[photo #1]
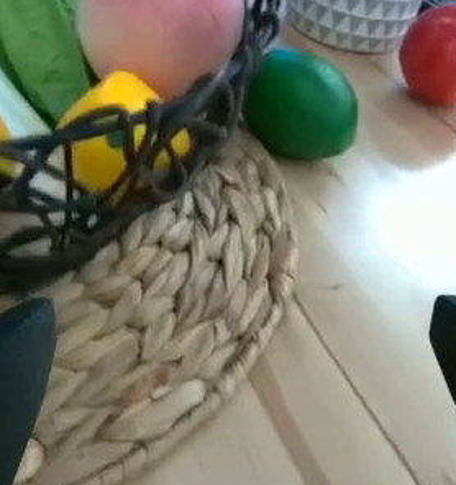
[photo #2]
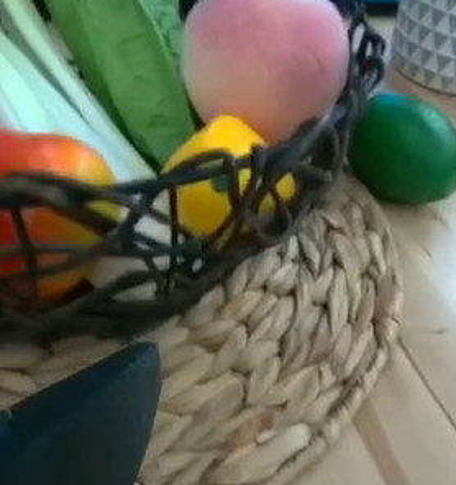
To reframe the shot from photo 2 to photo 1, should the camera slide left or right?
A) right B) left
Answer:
A)
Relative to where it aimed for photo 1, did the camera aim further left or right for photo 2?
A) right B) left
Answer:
B)
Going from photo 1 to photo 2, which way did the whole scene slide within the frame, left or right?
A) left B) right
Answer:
B)
